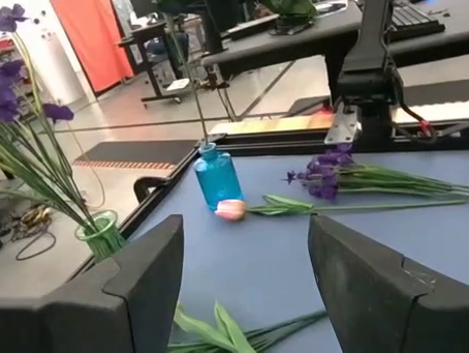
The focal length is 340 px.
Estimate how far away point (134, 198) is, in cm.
251.8
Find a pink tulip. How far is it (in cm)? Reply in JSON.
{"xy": [230, 208], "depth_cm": 51.4}
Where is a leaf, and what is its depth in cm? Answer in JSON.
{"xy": [236, 333], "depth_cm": 33.3}
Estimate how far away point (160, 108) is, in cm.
438.9
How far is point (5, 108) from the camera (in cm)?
29.3
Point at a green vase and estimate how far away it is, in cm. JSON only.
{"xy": [104, 240], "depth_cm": 37.2}
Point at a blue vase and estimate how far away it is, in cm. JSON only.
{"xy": [212, 166], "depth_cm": 53.2}
